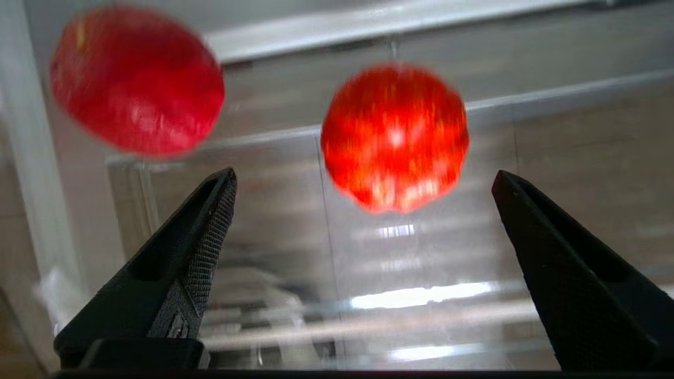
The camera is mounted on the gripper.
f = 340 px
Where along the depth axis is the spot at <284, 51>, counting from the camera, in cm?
29.1
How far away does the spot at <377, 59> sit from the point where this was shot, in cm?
28.9
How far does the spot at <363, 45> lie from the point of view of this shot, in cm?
29.0
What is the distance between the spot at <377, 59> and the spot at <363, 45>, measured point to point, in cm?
1.8
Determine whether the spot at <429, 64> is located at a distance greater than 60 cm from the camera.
no
